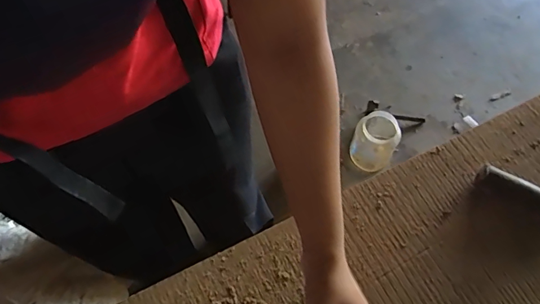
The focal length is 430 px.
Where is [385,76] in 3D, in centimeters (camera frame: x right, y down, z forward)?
(39.2, -25.5, 142.4)

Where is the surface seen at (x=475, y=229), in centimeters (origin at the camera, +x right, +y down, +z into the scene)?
(28.7, 10.7, 57.5)

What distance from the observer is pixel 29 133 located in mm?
408

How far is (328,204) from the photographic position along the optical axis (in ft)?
1.350

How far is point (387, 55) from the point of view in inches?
57.20

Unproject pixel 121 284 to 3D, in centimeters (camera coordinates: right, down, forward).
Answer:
(-29.3, 26.4, 87.6)

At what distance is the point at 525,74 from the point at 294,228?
3.709ft

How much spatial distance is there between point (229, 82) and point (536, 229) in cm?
46.2

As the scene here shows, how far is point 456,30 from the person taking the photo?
4.887 ft

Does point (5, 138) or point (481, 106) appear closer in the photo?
point (5, 138)

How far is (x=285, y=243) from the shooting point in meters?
0.580

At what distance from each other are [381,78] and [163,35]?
44.09 inches

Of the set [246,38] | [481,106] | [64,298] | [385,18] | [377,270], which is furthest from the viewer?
[385,18]

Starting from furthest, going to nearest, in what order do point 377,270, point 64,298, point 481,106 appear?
1. point 481,106
2. point 64,298
3. point 377,270

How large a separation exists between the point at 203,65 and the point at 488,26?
1.370 meters

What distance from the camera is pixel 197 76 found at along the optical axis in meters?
0.466

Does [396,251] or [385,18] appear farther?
[385,18]

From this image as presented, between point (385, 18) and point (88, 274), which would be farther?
point (385, 18)

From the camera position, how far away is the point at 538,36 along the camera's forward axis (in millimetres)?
1440

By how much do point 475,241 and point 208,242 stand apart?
25.83 inches

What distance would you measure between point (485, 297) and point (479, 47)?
1132 mm

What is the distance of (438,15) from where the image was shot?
58.69 inches

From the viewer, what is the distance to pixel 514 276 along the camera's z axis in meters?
0.540
